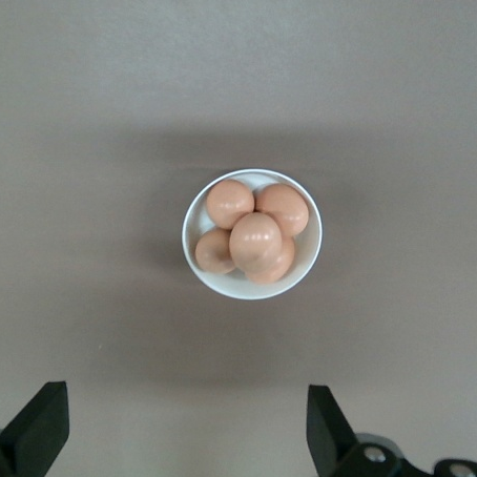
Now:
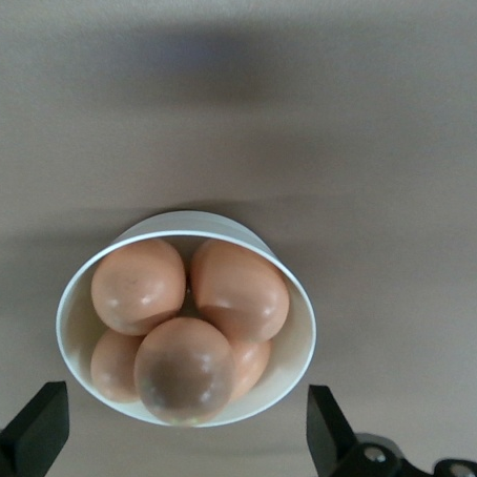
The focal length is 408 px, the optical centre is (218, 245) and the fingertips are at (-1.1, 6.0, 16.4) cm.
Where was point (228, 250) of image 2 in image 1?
[278, 186]
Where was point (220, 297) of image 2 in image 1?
[273, 209]
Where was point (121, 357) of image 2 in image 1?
[216, 242]
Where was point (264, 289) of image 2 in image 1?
[296, 206]
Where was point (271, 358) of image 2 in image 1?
[295, 258]
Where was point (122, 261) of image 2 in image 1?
[225, 186]
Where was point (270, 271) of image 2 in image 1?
[299, 197]
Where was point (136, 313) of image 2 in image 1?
[231, 211]
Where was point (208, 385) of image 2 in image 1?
[268, 246]
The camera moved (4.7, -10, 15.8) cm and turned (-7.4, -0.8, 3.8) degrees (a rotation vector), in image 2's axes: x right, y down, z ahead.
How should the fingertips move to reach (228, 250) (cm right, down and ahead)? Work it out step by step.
Match in image 1: (278, 186)
Lens distortion: small
With the camera's turn undone = (278, 186) rotated by (7.4, 0.8, -3.8) degrees = (280, 127)
Parallax in y = 127 − 250 = -123 px
Pixels from centre = 127 − 245 = -118 px
Depth = (focal length × move down − pixels from centre × move ahead) / parallax = (408 × (-10) − (-118) × 15.8) / (-123) = (-4080 − (-1864.4)) / (-123) = -2215.6 / (-123) = 18.0 cm
Right of the camera = (x − centre x) × depth / focal length = (228 − 218) × 18.0 / 408 = 0.4 cm
Down from the camera = (y − centre y) × depth / focal length = (250 − 245) × 18.0 / 408 = 0.2 cm
From the fingertips = (right, down, depth) − fingertips = (0.4, 0.2, 18.0) − (-1.1, 6.0, 16.4) = (1.5, -5.8, 1.6) cm
Between the fingers? no
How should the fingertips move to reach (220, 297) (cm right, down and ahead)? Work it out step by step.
Match in image 1: (273, 209)
Lens distortion: small
With the camera's turn undone = (273, 209) rotated by (7.4, 0.8, -3.8) degrees = (276, 151)
Parallax in y = 151 − 297 = -146 px
Pixels from centre = 151 − 245 = -94 px
Depth = (focal length × move down − pixels from centre × move ahead) / parallax = (408 × (-10) − (-94) × 15.8) / (-146) = (-4080 − (-1485.2)) / (-146) = -2594.8 / (-146) = 17.8 cm
Right of the camera = (x − centre x) × depth / focal length = (220 − 218) × 17.8 / 408 = 0.1 cm
Down from the camera = (y − centre y) × depth / focal length = (297 − 245) × 17.8 / 408 = 2.3 cm
From the fingertips = (right, down, depth) − fingertips = (0.1, 2.3, 17.8) − (-1.1, 6.0, 16.4) = (1.2, -3.7, 1.4) cm
Between the fingers? no
